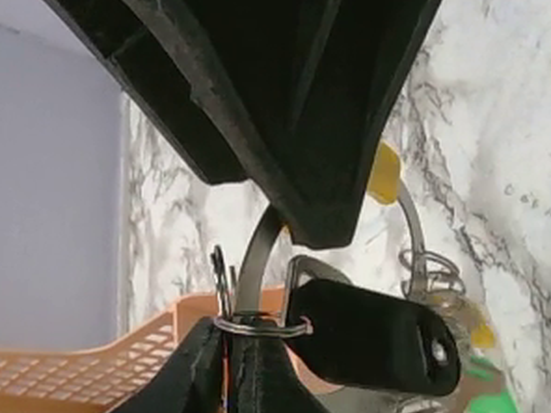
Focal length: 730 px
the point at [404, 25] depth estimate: 6 inches.
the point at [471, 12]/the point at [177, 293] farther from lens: The point at [177, 293].
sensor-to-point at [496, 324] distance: 15 inches.
